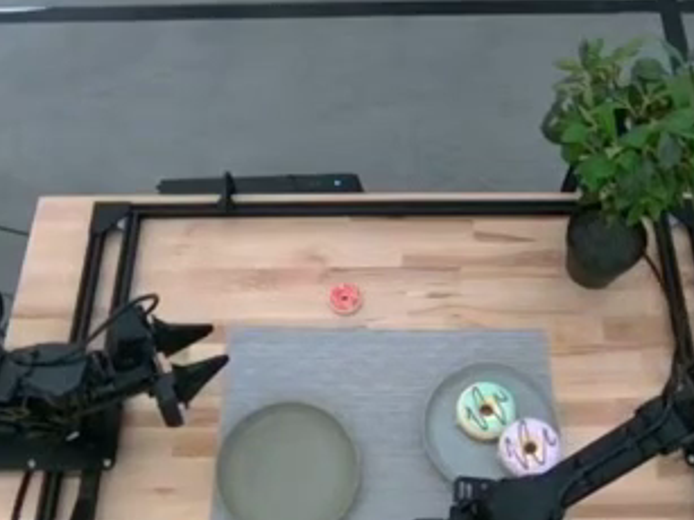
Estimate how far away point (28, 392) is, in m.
0.81
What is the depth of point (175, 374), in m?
0.85
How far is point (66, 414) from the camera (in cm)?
85.0
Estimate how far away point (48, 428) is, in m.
0.90
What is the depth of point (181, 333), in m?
0.94
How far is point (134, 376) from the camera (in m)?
0.87
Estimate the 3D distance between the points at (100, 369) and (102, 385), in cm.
1.9
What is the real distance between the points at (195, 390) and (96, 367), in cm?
11.9
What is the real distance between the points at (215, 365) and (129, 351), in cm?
10.5
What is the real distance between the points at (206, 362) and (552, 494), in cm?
44.1
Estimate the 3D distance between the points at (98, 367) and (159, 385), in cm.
8.8
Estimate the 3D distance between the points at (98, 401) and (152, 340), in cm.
10.6
